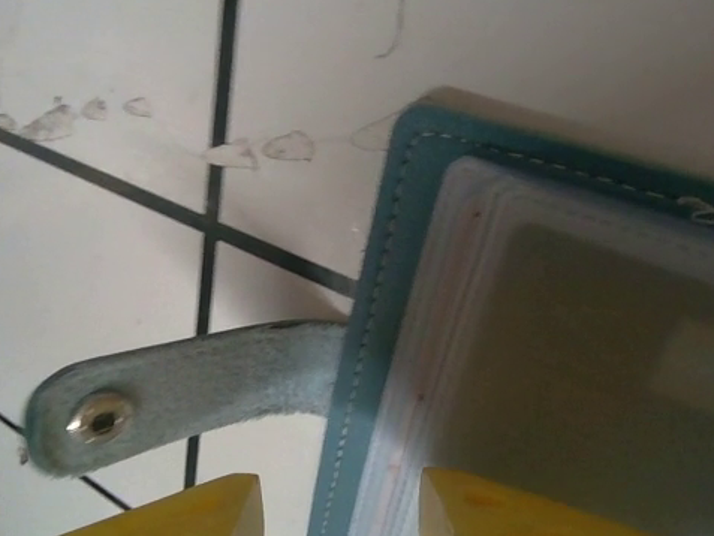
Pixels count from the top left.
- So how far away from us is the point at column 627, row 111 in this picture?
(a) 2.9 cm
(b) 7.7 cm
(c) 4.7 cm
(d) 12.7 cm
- b
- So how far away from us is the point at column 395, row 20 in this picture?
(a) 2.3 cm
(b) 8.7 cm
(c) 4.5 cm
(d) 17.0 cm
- b
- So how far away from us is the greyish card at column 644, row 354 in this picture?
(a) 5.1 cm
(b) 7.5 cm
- b
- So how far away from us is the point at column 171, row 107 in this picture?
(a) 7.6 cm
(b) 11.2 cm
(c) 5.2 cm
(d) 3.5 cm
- b
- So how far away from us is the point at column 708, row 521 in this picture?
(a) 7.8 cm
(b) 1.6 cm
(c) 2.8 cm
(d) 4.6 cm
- a
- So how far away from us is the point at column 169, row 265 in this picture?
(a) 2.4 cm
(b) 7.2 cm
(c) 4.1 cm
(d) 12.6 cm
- d
